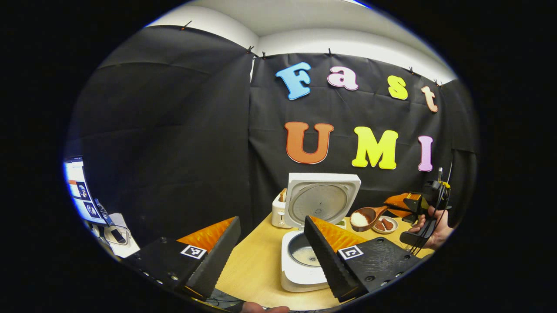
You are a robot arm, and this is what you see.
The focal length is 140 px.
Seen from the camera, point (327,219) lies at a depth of 43 centimetres.
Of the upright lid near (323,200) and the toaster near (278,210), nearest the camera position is the upright lid.
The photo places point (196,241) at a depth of 8 centimetres.
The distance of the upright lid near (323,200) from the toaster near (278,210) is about 29 centimetres.
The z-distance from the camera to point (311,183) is 37 centimetres.
